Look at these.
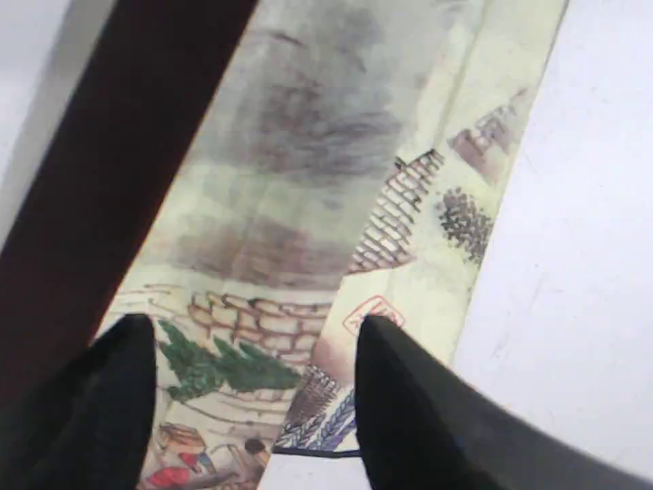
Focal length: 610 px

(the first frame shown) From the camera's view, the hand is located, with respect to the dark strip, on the right.
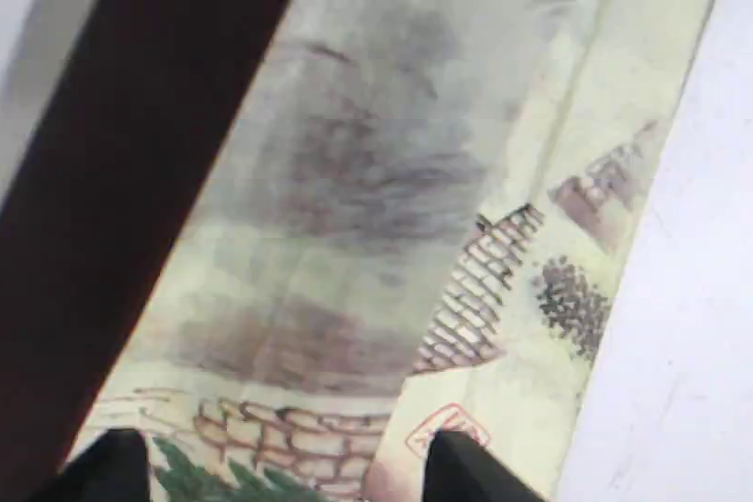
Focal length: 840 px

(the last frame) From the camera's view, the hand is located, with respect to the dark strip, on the right.
